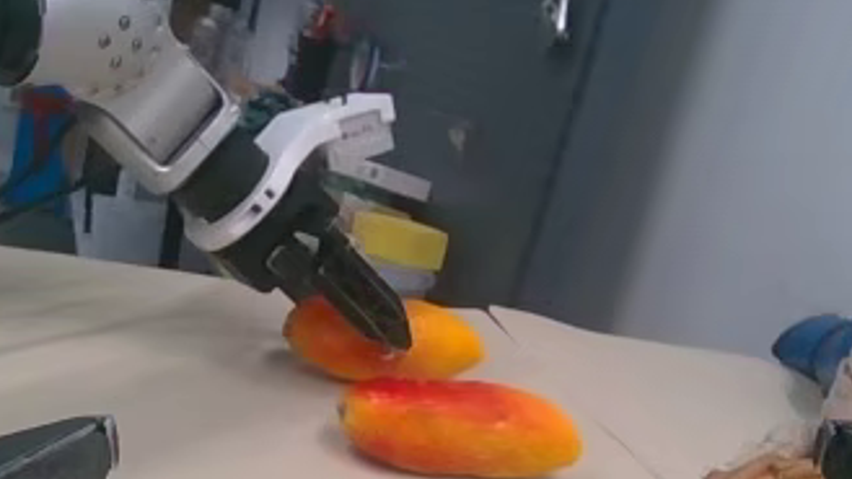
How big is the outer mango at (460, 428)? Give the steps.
Real span ≈ 10.8 cm
Edges: (342, 424), (575, 433)
Span in the image = √((575 - 342)² + (433 - 424)²) = 233 px
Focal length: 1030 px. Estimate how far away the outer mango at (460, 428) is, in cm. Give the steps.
Distance = focal length · real span / span in the image = 1030 · 10.8 / 233 = 47.7 cm
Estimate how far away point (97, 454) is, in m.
0.096
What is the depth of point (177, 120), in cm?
45.6
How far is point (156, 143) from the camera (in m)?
0.453
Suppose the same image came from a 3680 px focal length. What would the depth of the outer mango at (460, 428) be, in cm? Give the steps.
Distance = focal length · real span / span in the image = 3680 · 10.8 / 233 = 170.6 cm
